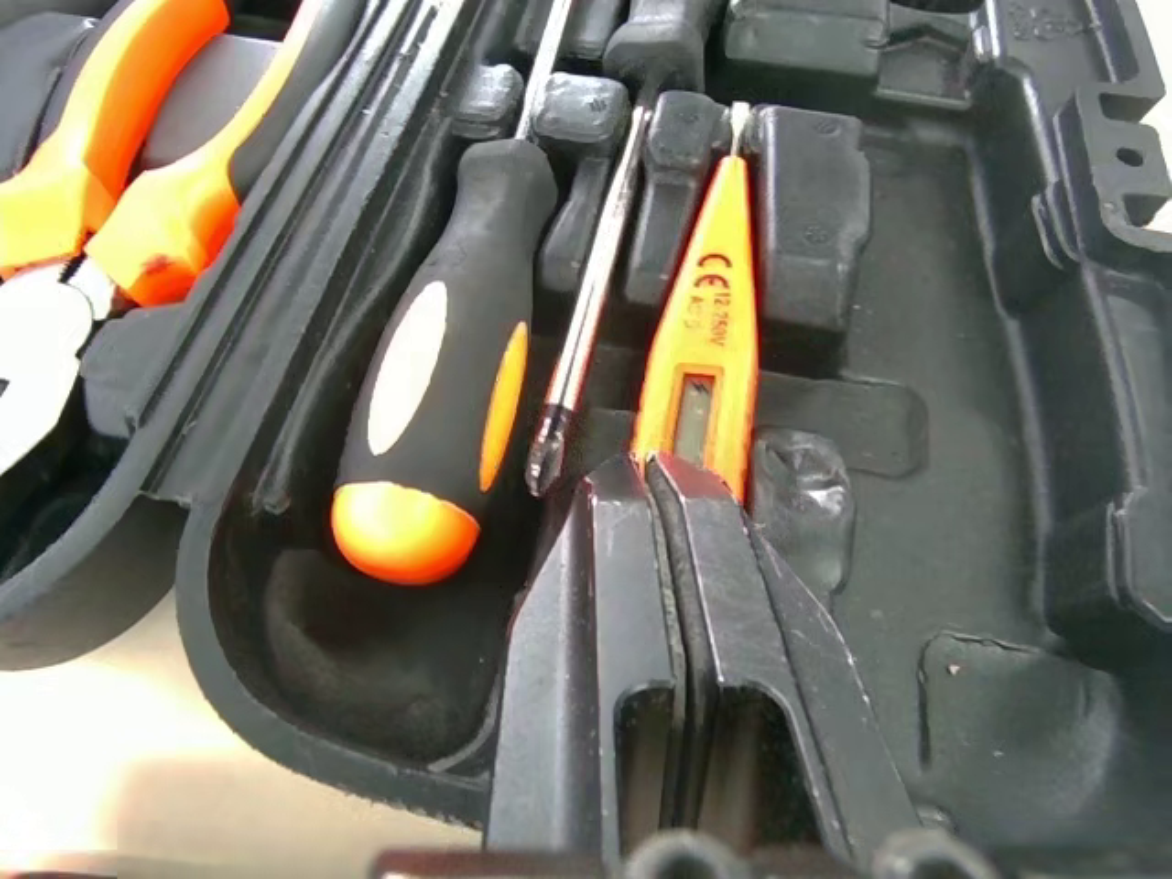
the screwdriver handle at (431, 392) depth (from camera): 4 in
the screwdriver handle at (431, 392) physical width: 1 in
